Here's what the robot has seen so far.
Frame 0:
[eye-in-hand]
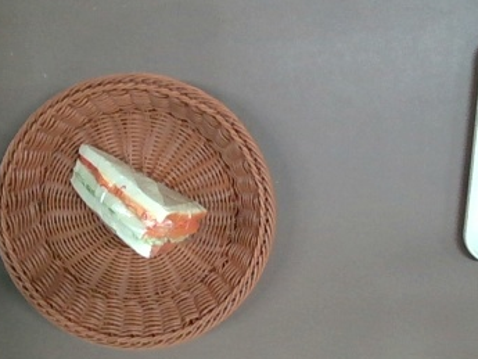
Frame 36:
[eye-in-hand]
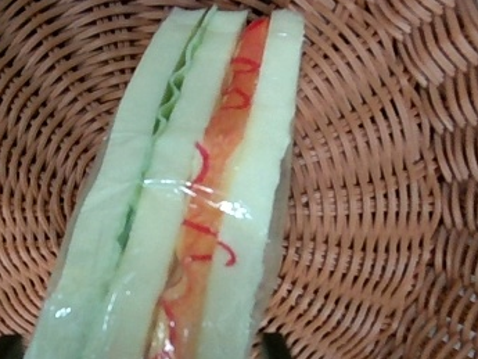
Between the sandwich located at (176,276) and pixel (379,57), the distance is 12 centimeters.
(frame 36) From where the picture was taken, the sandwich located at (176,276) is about 13 centimeters away.
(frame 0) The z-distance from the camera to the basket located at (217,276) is 60 centimeters.
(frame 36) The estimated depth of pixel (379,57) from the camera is 20 centimeters.
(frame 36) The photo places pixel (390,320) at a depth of 23 centimeters.
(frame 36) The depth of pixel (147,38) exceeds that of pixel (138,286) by 8 centimeters.
